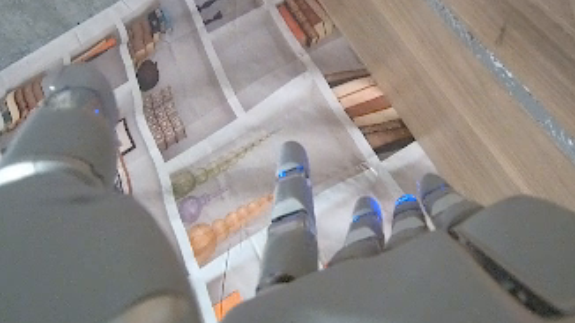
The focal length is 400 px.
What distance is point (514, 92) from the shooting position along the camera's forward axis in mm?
300

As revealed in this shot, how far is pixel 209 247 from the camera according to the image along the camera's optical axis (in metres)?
0.597

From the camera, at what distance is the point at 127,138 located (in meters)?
0.752

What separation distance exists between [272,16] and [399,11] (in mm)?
405

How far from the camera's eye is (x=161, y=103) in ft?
2.518

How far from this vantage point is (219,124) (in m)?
0.707

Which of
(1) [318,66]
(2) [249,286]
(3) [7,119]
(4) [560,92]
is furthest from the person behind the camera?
(3) [7,119]

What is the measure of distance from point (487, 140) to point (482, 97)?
0.045 meters

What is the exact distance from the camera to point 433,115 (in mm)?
479

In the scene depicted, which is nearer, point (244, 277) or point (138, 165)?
point (244, 277)

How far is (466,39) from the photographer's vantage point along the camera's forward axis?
33.0cm

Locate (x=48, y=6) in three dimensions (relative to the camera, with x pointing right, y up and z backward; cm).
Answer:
(-50.5, 30.4, -90.1)

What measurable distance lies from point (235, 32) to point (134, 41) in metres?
0.230

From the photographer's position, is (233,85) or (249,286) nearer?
(249,286)

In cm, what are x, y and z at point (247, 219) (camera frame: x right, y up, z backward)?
(-5.6, -8.0, -59.8)

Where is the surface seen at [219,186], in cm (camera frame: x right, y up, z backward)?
(-10.5, -3.7, -64.6)

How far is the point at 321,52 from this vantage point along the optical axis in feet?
2.314

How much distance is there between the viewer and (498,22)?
0.280 m

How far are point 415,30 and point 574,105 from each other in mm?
204

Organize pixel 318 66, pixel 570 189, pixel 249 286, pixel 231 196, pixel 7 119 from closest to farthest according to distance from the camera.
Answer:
pixel 570 189, pixel 249 286, pixel 231 196, pixel 318 66, pixel 7 119

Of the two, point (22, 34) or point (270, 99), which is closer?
point (270, 99)

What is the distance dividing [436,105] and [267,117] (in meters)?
0.312

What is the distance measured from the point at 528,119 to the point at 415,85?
0.204 metres
